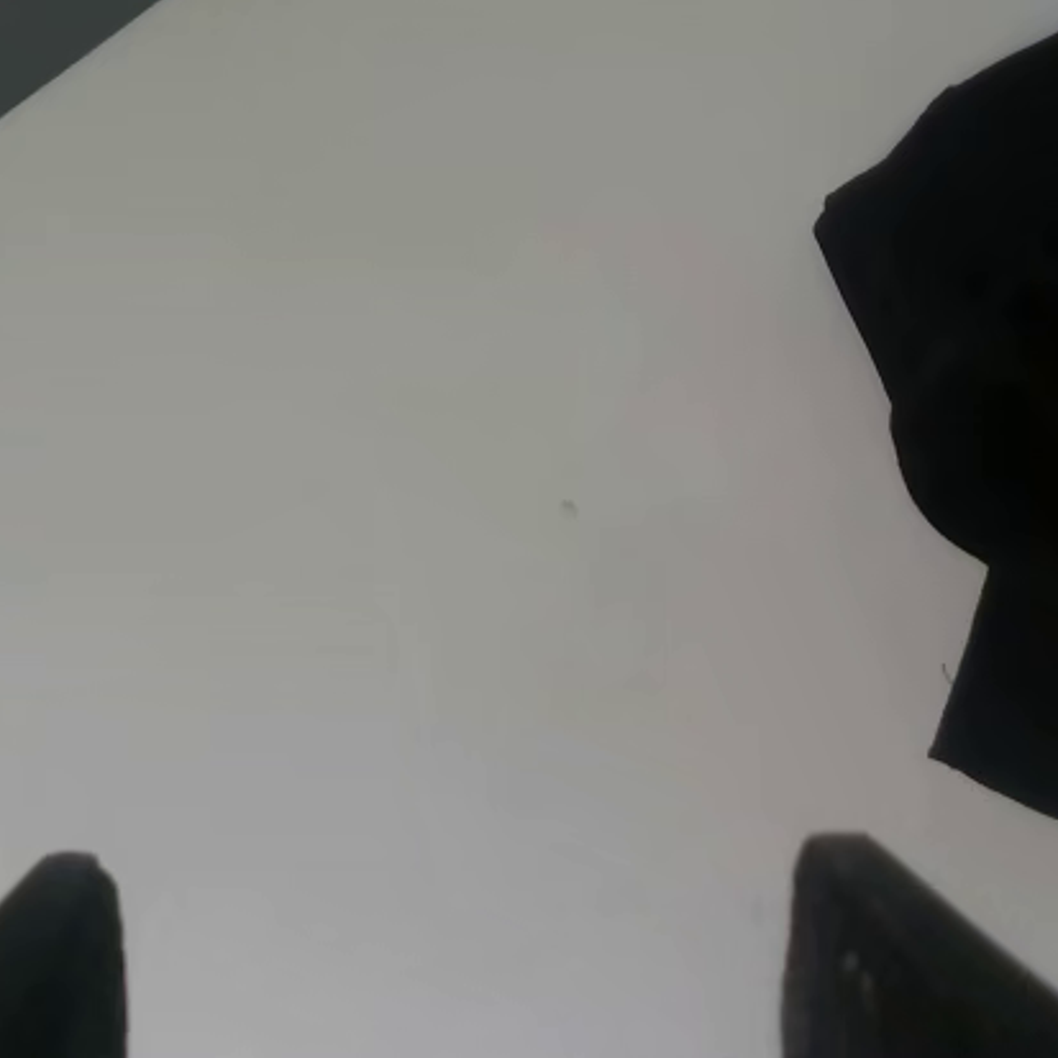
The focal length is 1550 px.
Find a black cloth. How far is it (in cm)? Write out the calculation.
Position in the image: (1008, 257)
Edges: (1004, 62), (1004, 792)
Size in pixels = 792 − 62 = 730 px
Physical size ≈ 16.7 cm
Distance from the camera = focal length × physical size ÷ size in pixels = 1550 × 16.7 ÷ 730 = 35.5 cm
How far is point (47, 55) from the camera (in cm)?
56.5
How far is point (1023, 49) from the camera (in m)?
0.371
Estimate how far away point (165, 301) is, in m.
0.404
